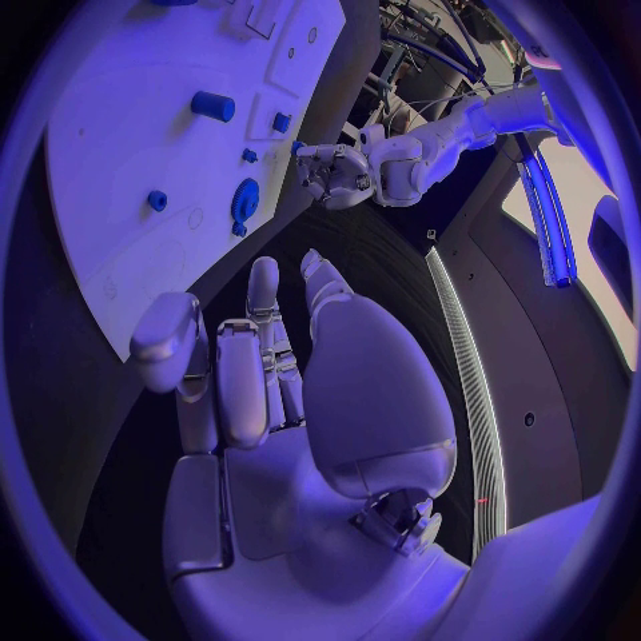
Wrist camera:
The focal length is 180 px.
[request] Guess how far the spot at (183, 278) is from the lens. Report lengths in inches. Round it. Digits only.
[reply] 8
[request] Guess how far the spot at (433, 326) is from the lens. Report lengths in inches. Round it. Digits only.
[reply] 59
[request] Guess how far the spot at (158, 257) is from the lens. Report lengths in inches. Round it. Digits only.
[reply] 6
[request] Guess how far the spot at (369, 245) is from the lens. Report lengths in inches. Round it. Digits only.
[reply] 69
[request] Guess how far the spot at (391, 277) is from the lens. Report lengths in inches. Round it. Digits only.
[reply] 63
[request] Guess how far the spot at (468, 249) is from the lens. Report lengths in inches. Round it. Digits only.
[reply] 70
